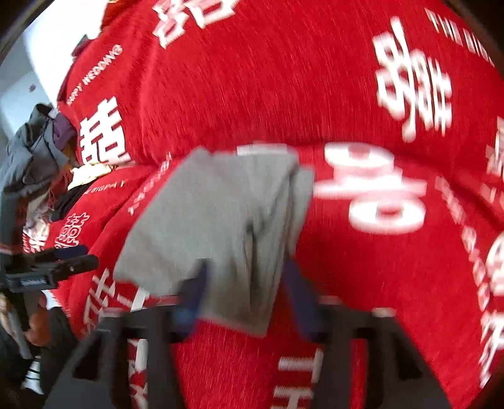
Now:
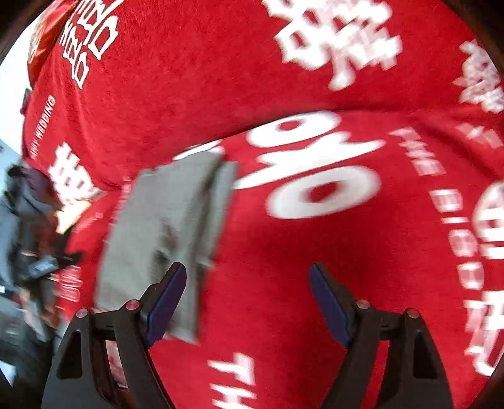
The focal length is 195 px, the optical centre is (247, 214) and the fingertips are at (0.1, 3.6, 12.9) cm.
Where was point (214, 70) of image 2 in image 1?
[316, 82]
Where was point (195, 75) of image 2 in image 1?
[298, 80]
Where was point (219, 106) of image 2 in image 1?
[307, 114]
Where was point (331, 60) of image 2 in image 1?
[408, 111]
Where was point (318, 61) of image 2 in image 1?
[398, 108]
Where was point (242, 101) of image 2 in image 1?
[329, 117]
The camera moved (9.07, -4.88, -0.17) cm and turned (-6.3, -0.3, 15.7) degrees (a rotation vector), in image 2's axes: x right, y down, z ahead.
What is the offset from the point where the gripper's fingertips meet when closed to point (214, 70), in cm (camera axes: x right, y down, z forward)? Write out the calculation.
Match in image 1: (316, 82)
Lens distortion: too large to triangulate
Estimated depth ≈ 21.0 cm
Right of the camera ≈ -4.6 cm
Down from the camera ≈ -20.0 cm
From the fingertips = (right, down, depth) − fingertips = (-4.6, -20.0, 21.0) − (0.1, 3.6, 12.9) = (-4.7, -23.6, 8.1) cm
If I closed now, would that point be between the fingertips? no
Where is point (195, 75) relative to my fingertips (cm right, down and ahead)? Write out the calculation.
Match in image 1: (298, 80)
Lens distortion: too large to triangulate
Estimated depth ≈ 21.8 cm
Right of the camera ≈ -7.4 cm
Down from the camera ≈ -19.9 cm
From the fingertips = (right, down, depth) − fingertips = (-7.4, -19.9, 21.8) − (0.1, 3.6, 12.9) = (-7.5, -23.5, 8.9) cm
If I closed now, would that point be between the fingertips? no
